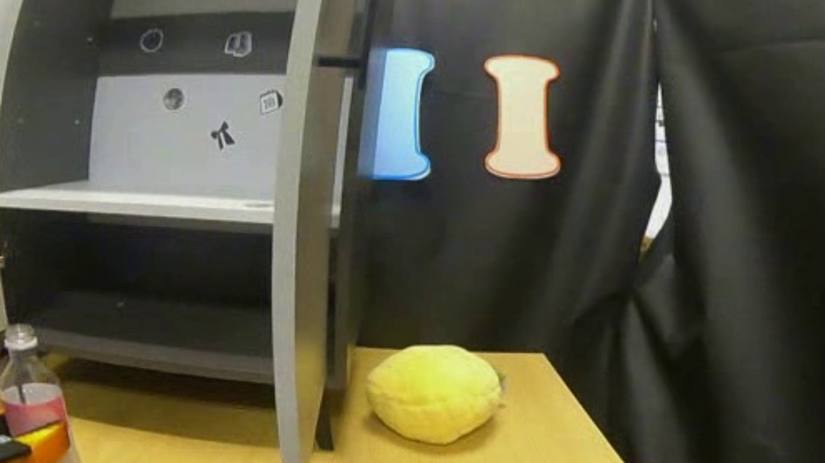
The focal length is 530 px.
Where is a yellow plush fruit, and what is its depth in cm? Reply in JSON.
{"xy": [432, 387], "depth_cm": 67.4}
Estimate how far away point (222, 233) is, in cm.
80.9
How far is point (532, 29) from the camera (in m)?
1.026
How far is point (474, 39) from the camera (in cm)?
99.5
